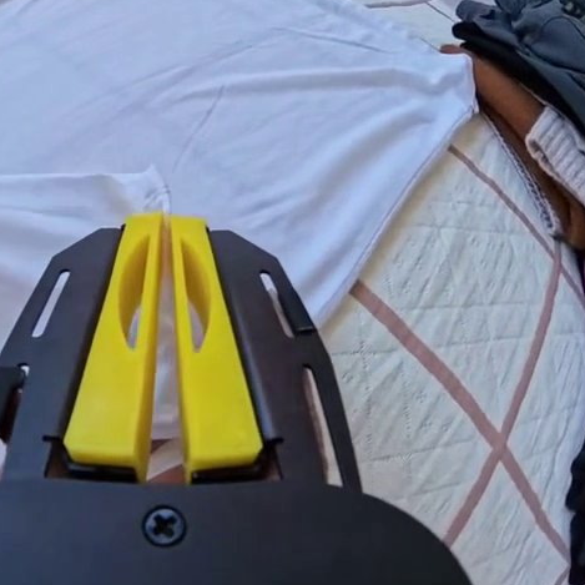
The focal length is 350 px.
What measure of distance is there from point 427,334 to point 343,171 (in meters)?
0.125

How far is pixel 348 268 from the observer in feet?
0.710

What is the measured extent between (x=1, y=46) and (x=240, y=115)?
0.260 m

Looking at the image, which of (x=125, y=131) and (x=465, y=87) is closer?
(x=125, y=131)

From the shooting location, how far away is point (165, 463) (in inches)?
6.33

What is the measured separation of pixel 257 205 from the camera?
0.215 meters

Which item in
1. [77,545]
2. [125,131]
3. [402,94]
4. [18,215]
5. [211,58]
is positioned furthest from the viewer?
[402,94]

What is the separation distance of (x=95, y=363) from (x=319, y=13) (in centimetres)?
44.6

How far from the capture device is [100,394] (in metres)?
0.062

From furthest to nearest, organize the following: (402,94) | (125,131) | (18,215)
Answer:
(402,94)
(125,131)
(18,215)

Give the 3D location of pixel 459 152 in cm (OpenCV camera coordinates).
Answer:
(16.5, -12.3, 30.6)

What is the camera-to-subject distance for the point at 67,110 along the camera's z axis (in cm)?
19.7

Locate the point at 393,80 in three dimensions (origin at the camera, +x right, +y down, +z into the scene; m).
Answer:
(0.116, -0.207, 0.319)

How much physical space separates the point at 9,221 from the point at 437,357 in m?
0.286

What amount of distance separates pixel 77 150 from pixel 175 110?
79 millimetres

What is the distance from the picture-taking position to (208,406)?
0.222ft

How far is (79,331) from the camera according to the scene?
0.227 ft

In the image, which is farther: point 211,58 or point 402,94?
point 402,94

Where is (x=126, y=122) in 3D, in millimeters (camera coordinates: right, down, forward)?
(-112, -122, 208)

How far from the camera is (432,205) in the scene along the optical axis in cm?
26.6

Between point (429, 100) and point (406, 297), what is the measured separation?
0.751 feet

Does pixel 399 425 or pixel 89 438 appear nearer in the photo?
pixel 89 438

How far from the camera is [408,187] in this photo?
25.5cm
